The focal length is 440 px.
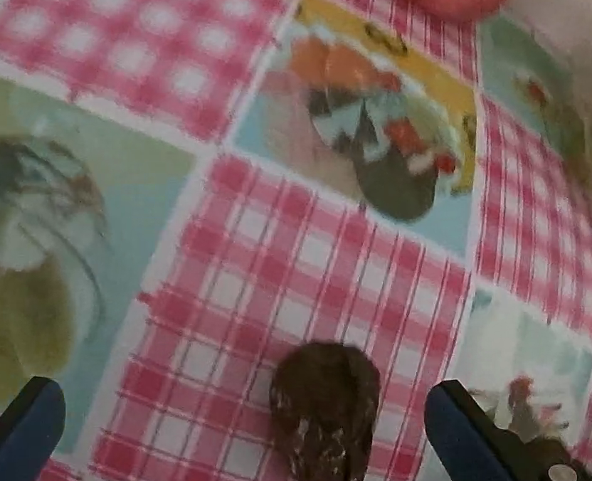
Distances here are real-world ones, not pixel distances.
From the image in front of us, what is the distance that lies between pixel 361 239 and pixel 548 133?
0.190m

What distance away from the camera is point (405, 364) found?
0.165 meters

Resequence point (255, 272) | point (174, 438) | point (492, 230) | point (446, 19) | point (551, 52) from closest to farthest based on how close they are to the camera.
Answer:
1. point (174, 438)
2. point (255, 272)
3. point (492, 230)
4. point (446, 19)
5. point (551, 52)

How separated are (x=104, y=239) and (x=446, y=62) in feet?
0.689

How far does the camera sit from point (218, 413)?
0.439ft

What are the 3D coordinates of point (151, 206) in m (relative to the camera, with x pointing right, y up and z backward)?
(-0.050, 0.012, -0.144)

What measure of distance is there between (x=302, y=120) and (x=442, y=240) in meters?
0.079

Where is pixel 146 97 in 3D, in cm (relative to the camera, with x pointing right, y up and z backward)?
(-5.6, 5.5, -15.4)

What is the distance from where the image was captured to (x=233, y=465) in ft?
0.427

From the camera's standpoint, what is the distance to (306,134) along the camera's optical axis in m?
0.175

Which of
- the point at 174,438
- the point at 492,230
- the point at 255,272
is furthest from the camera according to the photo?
the point at 492,230

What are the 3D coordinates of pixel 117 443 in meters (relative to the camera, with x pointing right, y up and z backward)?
(-0.055, -0.064, -0.118)

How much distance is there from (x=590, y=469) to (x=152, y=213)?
281 millimetres

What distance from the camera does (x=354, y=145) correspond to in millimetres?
182

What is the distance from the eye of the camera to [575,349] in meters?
0.206

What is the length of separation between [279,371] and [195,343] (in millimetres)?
30

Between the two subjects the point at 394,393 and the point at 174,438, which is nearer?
the point at 174,438

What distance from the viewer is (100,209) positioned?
0.450 ft

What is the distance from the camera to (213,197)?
154 mm

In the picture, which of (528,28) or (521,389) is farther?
(528,28)

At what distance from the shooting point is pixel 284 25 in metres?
0.190

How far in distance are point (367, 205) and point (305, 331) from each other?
0.058 meters

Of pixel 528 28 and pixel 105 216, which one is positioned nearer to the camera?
pixel 105 216
